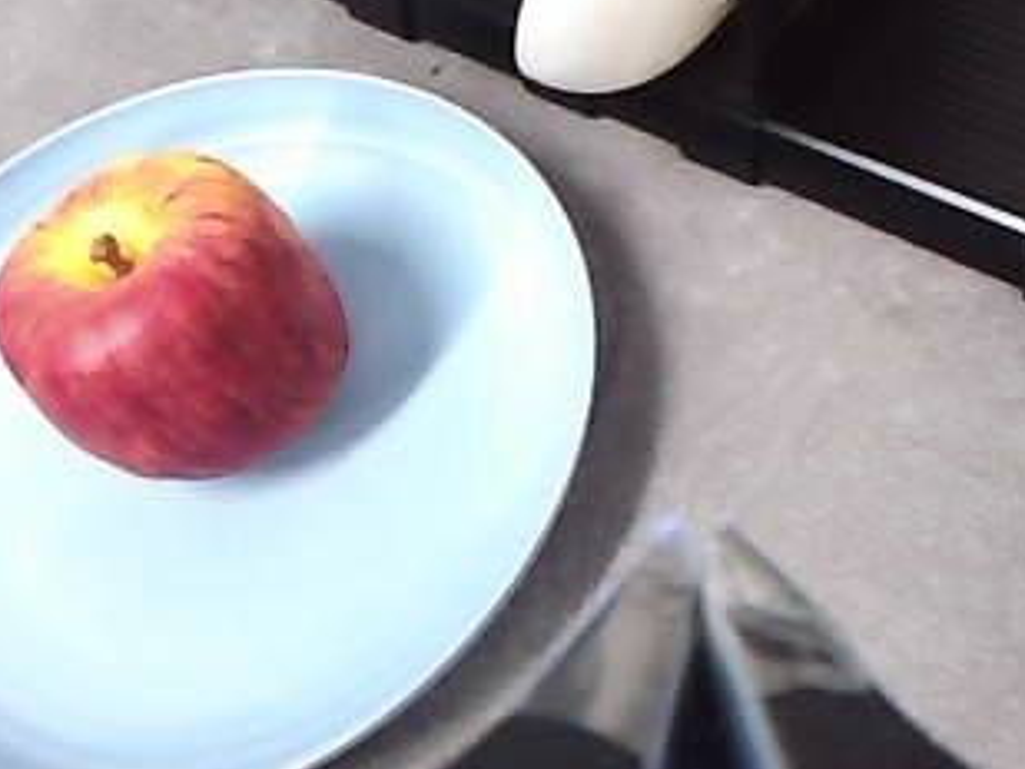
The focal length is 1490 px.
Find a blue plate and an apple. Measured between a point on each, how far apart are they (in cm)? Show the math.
Blue plate: at (64, 641), depth ≈ 34.6 cm
Apple: at (167, 316), depth ≈ 31.5 cm
Difference across the image ≈ 8.3 cm
Depth difference = 34.6 - 31.5 = 3.1 cm
Total distance = √(difference across the image² + depth difference²) = √(8.3² + 3.1²) = 8.9 cm
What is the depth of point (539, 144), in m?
0.412
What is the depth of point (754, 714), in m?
0.096
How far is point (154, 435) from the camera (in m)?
0.325
